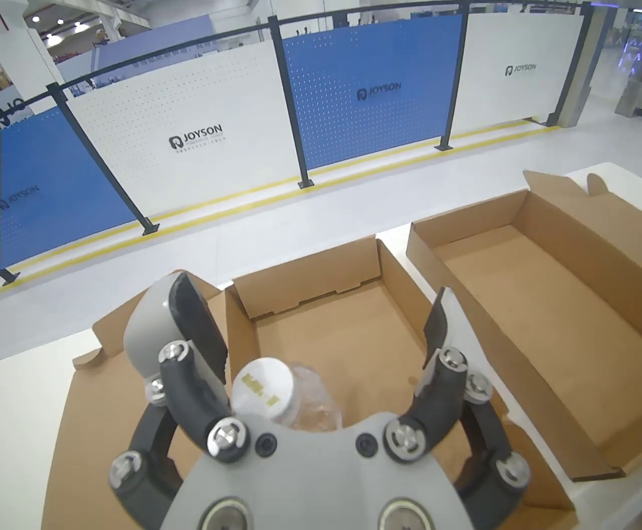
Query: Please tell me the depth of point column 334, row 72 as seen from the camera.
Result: About 1.76 metres.
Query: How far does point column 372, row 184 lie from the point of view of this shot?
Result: About 2.08 metres.
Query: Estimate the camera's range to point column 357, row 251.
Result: About 0.33 metres.
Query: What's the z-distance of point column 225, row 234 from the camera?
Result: About 1.93 metres.
